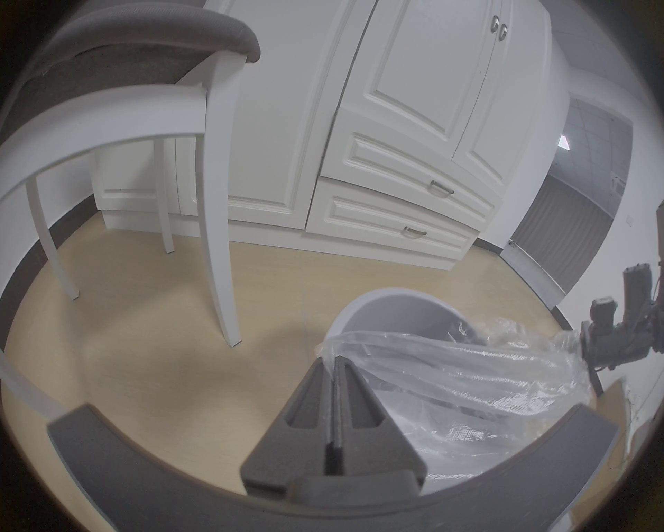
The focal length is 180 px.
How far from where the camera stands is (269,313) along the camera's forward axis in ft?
1.293

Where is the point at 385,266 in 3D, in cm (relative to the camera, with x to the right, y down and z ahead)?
(21.5, -0.2, 69.9)

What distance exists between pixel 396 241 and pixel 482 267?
40.04 inches

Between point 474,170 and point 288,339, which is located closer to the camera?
point 288,339

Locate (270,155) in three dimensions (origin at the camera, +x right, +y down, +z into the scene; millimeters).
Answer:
(-155, -283, 399)

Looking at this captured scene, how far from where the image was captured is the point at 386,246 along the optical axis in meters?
0.666

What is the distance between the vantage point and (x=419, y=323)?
219 millimetres

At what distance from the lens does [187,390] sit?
21.3 cm

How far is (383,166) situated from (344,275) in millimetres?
352

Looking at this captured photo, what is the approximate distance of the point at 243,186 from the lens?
1.431ft

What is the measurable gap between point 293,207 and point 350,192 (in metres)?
0.173

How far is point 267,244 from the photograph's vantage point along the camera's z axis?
23.01 inches

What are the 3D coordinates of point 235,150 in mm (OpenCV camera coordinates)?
(-243, -294, 370)

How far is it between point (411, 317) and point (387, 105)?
49.8cm

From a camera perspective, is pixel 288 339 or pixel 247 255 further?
pixel 247 255

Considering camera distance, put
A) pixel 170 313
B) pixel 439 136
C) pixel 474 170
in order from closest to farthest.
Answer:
pixel 170 313, pixel 439 136, pixel 474 170

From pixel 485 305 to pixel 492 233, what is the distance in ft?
4.405

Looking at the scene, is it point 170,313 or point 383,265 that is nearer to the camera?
point 170,313

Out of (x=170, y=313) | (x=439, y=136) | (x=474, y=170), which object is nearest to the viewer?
(x=170, y=313)

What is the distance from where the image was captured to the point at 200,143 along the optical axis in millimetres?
109

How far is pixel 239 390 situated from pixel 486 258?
6.508 ft

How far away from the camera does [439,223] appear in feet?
2.047

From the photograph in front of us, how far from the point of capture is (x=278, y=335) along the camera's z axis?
1.174 ft
